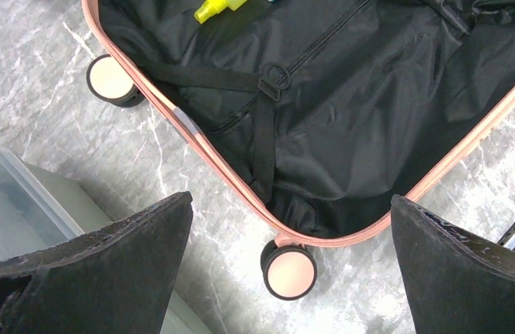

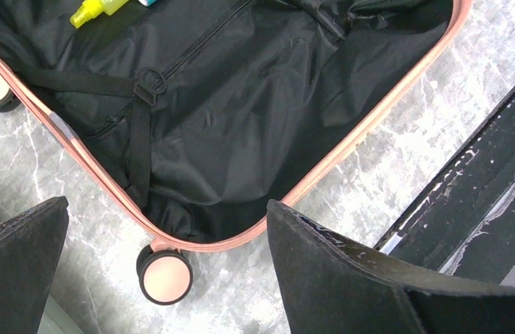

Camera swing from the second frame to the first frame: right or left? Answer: Left.
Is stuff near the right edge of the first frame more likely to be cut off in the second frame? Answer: No.
